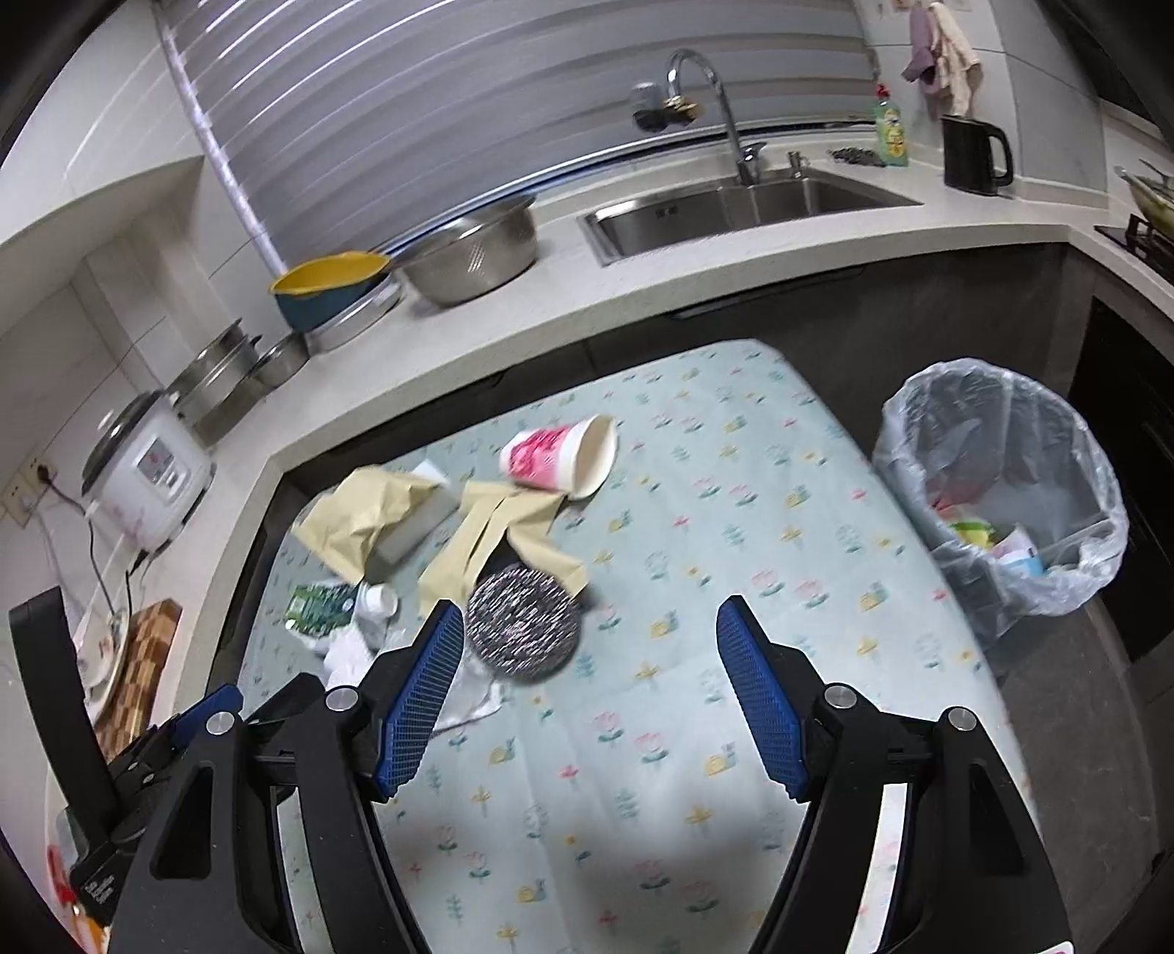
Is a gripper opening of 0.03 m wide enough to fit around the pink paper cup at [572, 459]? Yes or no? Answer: No
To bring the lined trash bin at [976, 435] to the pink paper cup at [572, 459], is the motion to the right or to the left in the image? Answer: Left
